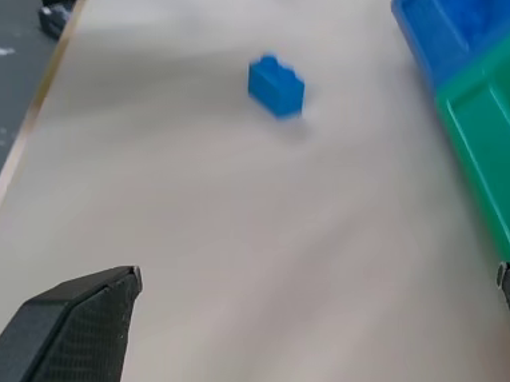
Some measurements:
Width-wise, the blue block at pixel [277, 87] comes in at 2.3 cm.
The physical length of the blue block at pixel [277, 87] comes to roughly 3.4 cm.
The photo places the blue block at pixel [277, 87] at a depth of 26.7 cm.
